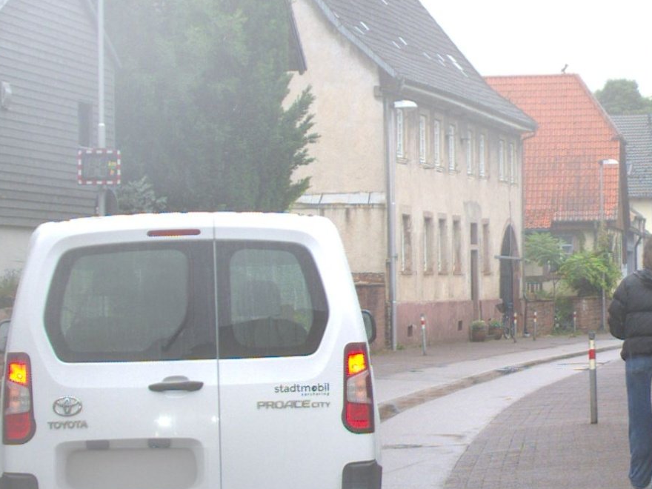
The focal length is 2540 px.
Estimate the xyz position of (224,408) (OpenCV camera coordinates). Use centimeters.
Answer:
(-44, 72, 1119)

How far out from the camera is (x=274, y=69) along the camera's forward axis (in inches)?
1782

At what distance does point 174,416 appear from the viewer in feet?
36.7

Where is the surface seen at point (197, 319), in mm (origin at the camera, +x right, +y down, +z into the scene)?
(-568, 328, 11244)

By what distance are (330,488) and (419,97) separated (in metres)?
54.8

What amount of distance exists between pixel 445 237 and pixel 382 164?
4717 millimetres

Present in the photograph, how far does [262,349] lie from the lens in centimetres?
1128

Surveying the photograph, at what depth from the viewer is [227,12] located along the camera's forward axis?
43.7 m

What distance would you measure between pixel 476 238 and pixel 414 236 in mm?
9640

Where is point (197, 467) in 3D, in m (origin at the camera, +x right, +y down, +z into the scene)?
(-0.57, 0.98, 11.21)

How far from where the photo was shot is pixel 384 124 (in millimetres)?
65298

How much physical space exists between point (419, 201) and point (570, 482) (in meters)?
48.2

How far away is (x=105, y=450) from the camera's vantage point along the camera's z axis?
442 inches

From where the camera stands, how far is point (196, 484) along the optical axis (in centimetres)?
1119

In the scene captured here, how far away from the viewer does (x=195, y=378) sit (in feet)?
36.7

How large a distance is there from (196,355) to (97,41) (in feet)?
95.2

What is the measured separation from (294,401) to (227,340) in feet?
1.32

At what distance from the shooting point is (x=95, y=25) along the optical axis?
39.8 m
